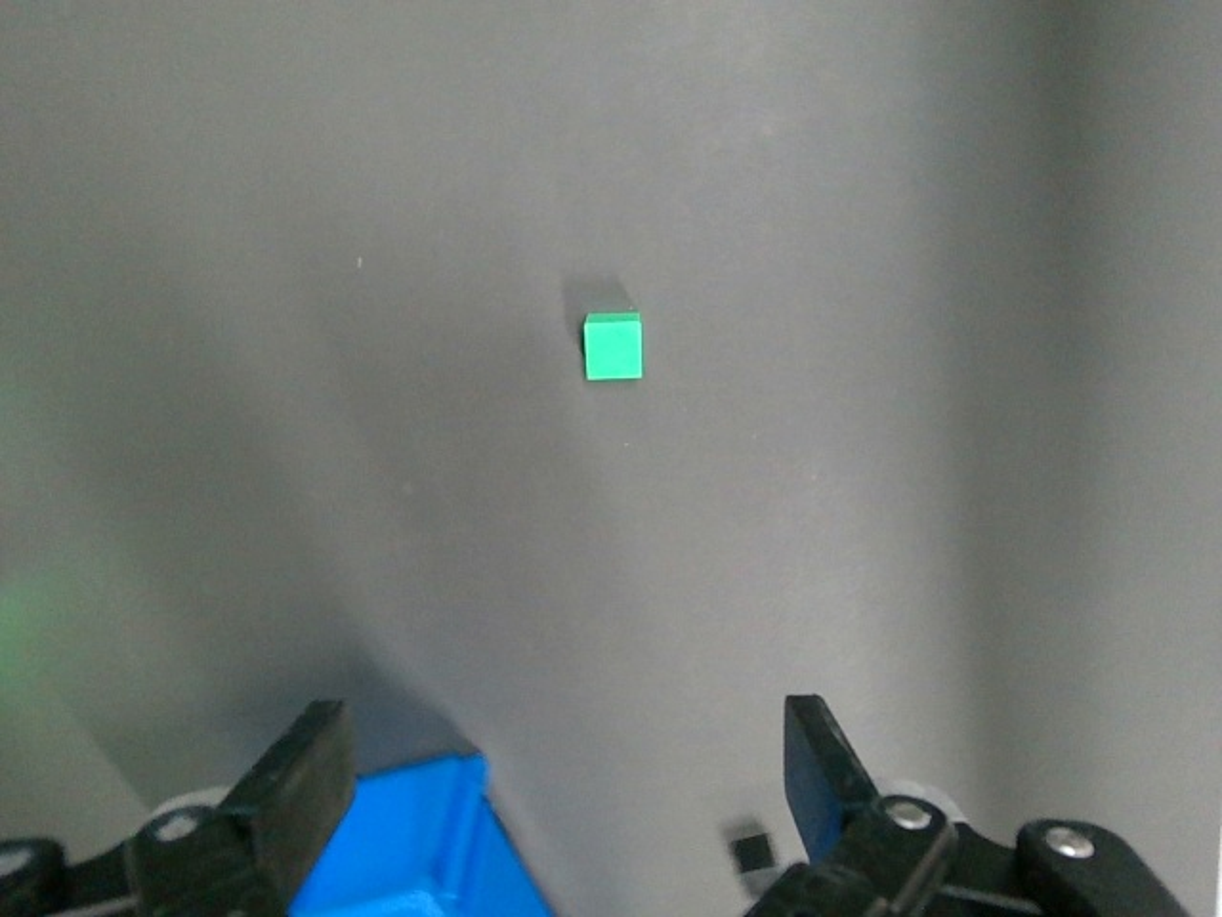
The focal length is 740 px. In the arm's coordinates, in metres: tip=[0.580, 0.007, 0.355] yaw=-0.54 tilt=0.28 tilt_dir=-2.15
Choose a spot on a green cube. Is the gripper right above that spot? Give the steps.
Green cube: pixel (613, 333)
Where the gripper would land: (604, 377)
Gap right in the picture ≈ 0.006 m
Gap up in the picture ≈ 0.028 m
Picture right, in the arm's axes = (cos(yaw), sin(yaw)) = (cos(-0.54), sin(-0.54)) = (0.858, -0.514)
Picture up, in the arm's axes = (-sin(yaw), cos(yaw)) = (0.514, 0.858)
Move = gap right × picture right + gap up × picture up = 0.006 × (0.858, -0.514) + 0.028 × (0.514, 0.858) = (0.020, 0.021) m
New position = tip + move = (0.580, 0.007) + (0.020, 0.021) = (0.600, 0.028) m
Distance to move = √(0.020² + 0.021²) = 0.029 m
Lined up (within 0.02 m)? 0.029 ≥ 0.02, so no
